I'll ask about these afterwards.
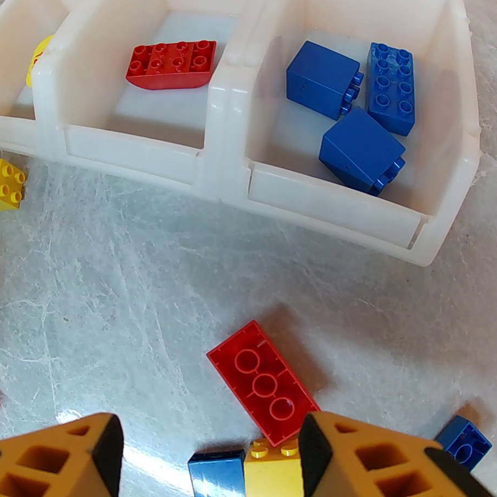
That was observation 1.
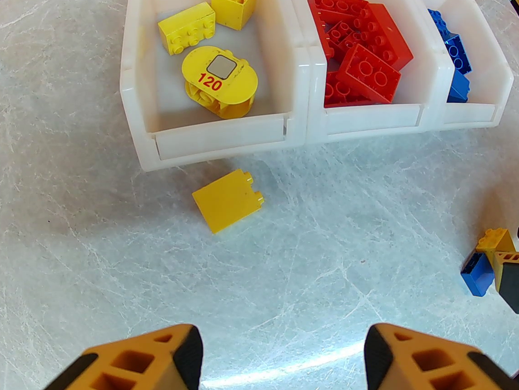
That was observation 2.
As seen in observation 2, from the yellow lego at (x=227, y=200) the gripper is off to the right.
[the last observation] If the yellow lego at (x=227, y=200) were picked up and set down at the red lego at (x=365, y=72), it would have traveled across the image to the right.
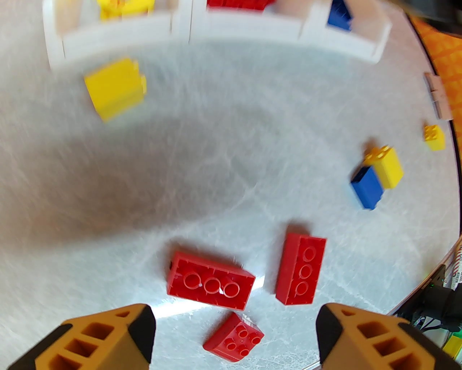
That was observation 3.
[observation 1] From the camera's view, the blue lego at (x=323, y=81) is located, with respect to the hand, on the right.
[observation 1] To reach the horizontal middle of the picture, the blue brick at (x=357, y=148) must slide left.
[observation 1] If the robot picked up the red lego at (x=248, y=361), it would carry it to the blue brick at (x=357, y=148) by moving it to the right in the frame.
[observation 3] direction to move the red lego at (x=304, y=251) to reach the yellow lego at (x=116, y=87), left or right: left
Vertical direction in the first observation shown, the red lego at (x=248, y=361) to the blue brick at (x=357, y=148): up.
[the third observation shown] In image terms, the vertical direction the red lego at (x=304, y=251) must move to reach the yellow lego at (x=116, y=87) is up.
